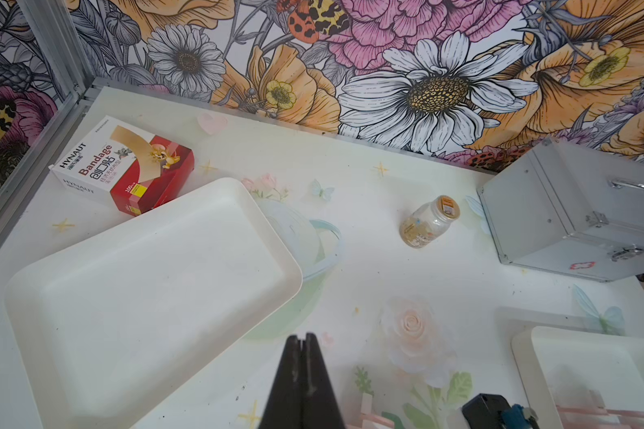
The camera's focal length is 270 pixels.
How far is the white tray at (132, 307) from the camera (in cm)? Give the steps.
True size ≈ 18.7 cm
Edge pixels: (115, 226), (185, 381)
Apparent size = √((185 − 115)² + (381 − 226)²) = 170 px
Depth = focal length × true size / apparent size = 270 × 18.7 / 170 = 29.7 cm
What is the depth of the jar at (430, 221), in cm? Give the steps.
True size ≈ 10.1 cm
Edge pixels: (405, 242), (454, 201)
Apparent size = √((454 − 405)² + (242 − 201)²) = 64 px
Depth = focal length × true size / apparent size = 270 × 10.1 / 64 = 42.6 cm
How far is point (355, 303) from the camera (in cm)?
39.8
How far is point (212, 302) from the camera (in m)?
0.346
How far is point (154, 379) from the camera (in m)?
0.294
